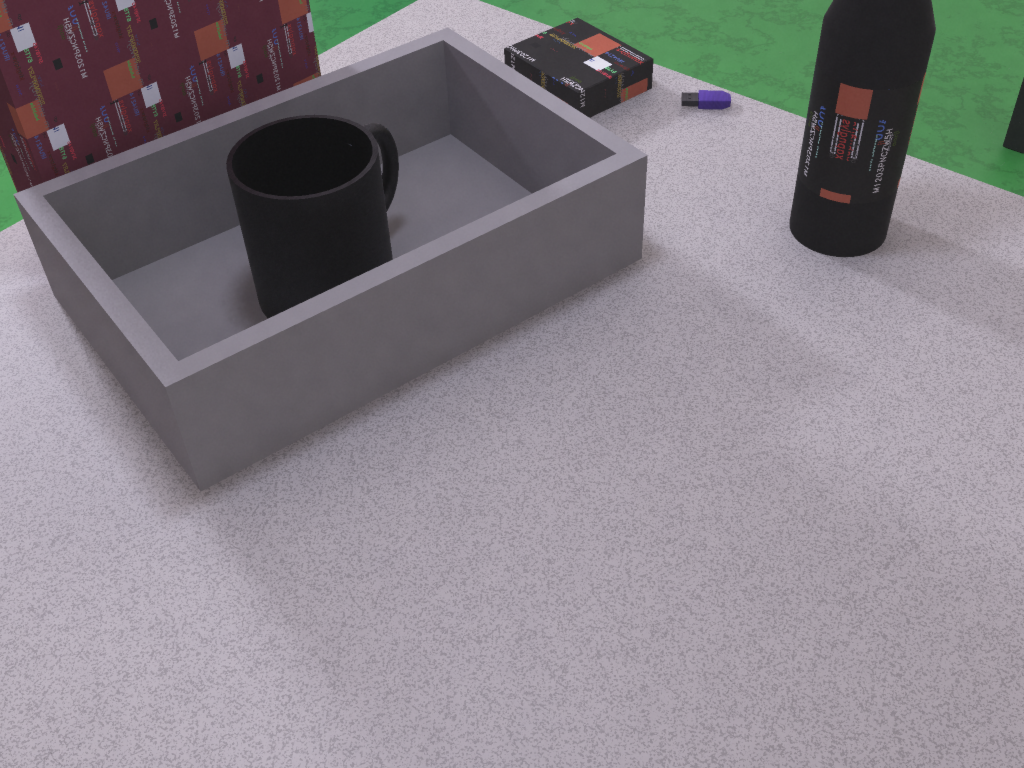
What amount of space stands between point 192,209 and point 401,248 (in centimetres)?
13.1

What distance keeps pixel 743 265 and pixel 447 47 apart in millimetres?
245

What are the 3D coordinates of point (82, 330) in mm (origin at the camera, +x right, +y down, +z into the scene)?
(-251, -31, 678)

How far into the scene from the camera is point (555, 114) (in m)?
0.700

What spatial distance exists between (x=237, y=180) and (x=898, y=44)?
0.358 metres

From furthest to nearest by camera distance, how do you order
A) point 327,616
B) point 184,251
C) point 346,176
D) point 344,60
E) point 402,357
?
1. point 344,60
2. point 184,251
3. point 346,176
4. point 402,357
5. point 327,616

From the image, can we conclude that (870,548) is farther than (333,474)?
No

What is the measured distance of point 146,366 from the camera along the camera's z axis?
1.826 feet

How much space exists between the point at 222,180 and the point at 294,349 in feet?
0.641

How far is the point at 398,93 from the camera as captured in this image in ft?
2.527

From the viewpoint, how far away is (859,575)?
21.38 inches

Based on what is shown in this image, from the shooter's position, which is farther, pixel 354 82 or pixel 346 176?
pixel 354 82

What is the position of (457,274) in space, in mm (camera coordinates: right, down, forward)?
(-29, -59, 621)

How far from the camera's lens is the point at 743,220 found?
74.1 centimetres

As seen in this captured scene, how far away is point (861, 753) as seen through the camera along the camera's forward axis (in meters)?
0.480

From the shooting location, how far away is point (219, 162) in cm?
71.4

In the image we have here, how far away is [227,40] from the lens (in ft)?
2.346

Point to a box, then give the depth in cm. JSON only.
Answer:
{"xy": [582, 66], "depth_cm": 83.5}
